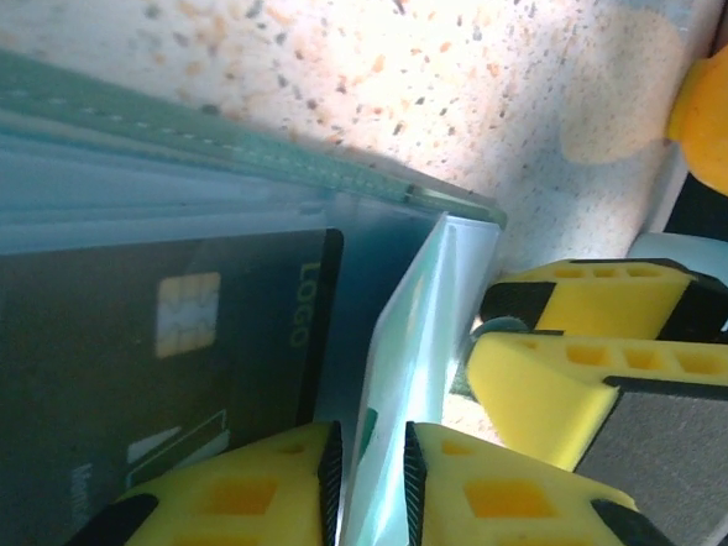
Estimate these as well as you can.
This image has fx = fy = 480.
Let me know the depth of the point at (261, 493). [mm]
Answer:
about 67 mm
Give me the range from the camera to the point at (188, 116). [mm]
Answer:
about 62 mm
Quick check: how far is the point at (261, 493) from the point at (255, 445)? [mm]
Answer:
about 11 mm
What's the z-distance of the point at (303, 77) from the camera? [mm]
Answer:
about 74 mm
Tell me the distance from the viewpoint to the point at (255, 445). [mm]
Answer:
about 78 mm
Guess how far the point at (40, 131) is from the lens. [mm]
Answer:
about 50 mm
Tell me the distance from the viewpoint to the point at (642, 439). [mm]
Answer:
about 101 mm
Say the depth of the point at (122, 498). [mm]
Answer:
about 63 mm
